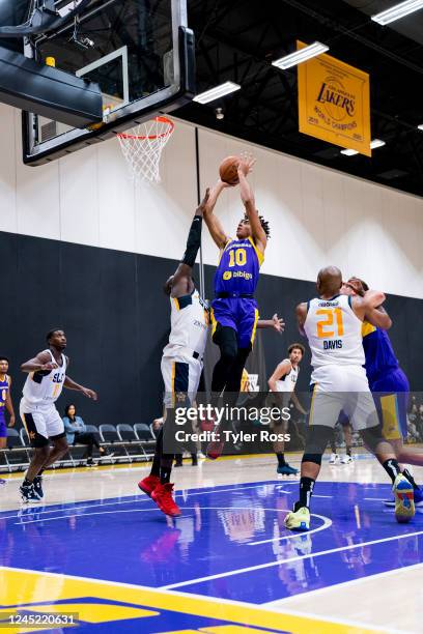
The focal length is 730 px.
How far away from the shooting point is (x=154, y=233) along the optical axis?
743 inches

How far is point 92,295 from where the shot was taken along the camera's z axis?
17547 mm

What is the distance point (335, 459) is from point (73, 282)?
24.4 ft

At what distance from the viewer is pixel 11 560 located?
16.5 ft

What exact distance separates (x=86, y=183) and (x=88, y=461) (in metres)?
6.65

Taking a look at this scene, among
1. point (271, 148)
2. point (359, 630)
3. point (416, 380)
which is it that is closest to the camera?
point (359, 630)

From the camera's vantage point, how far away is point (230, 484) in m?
10.3

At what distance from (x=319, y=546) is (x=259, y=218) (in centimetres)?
333

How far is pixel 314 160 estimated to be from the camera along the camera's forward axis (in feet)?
76.7

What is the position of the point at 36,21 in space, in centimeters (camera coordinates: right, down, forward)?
(-180, -305, 753)

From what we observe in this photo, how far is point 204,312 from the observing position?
699 cm

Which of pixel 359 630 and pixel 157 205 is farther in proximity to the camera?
pixel 157 205

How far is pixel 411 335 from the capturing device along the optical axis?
26.4 m

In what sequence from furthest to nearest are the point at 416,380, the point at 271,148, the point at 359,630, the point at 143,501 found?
the point at 416,380
the point at 271,148
the point at 143,501
the point at 359,630

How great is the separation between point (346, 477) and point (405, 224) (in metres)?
17.7

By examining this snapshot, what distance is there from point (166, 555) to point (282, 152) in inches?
742

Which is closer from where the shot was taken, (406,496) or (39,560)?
(39,560)

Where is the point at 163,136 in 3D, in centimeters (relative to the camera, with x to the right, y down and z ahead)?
(-98, -369, 1490)

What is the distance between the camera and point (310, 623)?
127 inches

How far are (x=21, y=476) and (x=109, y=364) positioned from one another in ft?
14.6

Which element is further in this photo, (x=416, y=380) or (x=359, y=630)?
(x=416, y=380)

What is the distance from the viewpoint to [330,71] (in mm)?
13992

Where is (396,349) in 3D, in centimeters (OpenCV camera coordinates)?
(643, 113, 2538)
